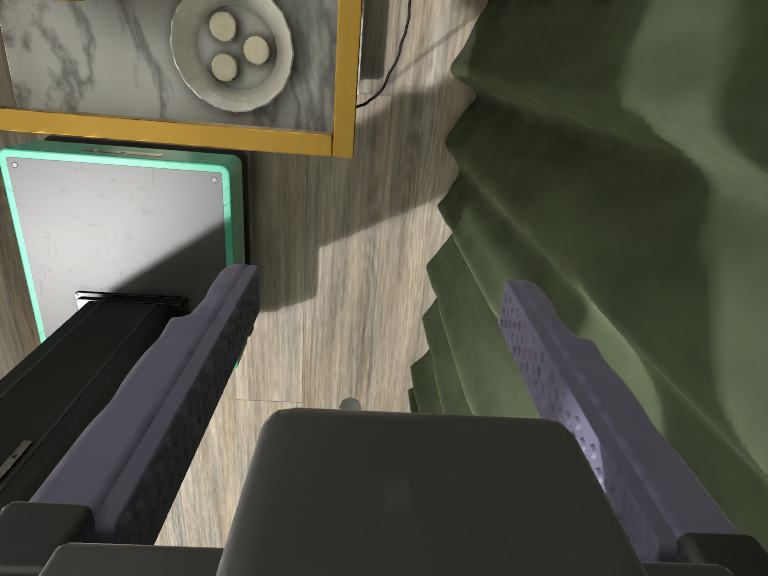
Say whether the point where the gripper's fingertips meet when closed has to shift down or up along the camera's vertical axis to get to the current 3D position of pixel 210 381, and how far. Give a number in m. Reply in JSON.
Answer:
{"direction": "down", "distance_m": 0.019}

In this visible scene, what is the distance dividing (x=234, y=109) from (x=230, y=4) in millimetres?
83

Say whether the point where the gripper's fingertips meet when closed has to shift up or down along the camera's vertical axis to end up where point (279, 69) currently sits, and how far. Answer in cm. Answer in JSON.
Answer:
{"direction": "up", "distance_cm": 19.0}

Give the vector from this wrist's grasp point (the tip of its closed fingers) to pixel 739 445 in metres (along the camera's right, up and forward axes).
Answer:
(0.176, -0.075, 0.078)

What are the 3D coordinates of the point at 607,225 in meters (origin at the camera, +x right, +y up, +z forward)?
(0.185, 0.052, 0.417)

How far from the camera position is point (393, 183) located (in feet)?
3.800

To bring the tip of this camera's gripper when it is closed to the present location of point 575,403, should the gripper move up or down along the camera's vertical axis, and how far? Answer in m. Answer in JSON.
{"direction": "down", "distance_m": 0.023}

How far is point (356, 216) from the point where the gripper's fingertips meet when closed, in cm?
103.5

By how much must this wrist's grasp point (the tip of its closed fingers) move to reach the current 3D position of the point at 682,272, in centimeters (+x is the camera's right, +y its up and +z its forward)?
(19.1, 1.2, 15.1)

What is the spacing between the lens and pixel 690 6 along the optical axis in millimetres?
333

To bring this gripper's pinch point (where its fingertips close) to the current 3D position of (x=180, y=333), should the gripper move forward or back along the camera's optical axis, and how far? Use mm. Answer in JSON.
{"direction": "back", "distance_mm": 48}

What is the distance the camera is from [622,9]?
42.5cm

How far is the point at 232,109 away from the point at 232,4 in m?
0.083

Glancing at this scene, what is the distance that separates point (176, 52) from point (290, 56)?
0.305 feet

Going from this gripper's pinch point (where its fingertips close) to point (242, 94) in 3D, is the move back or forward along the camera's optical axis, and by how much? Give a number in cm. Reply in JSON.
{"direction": "forward", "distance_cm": 27.2}

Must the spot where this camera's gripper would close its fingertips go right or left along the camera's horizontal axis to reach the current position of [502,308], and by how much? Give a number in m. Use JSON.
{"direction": "right", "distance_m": 0.040}

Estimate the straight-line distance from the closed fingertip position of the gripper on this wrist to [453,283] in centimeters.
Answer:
86.1

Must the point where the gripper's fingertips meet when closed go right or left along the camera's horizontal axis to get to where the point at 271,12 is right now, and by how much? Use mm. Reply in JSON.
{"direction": "left", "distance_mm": 91}

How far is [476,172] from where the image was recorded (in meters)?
0.799

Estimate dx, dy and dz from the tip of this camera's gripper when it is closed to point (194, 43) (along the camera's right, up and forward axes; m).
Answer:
(-0.159, 0.209, 0.255)
